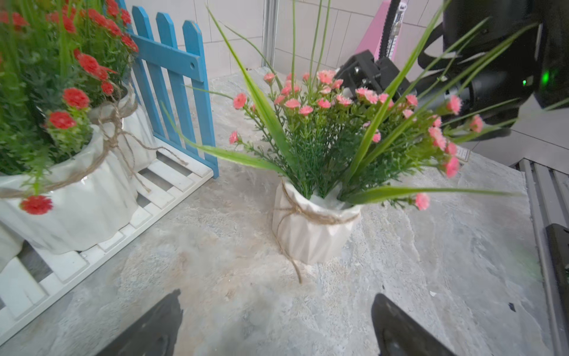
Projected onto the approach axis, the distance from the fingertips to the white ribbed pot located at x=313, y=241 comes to 3 in.
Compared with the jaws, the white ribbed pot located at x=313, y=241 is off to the right.
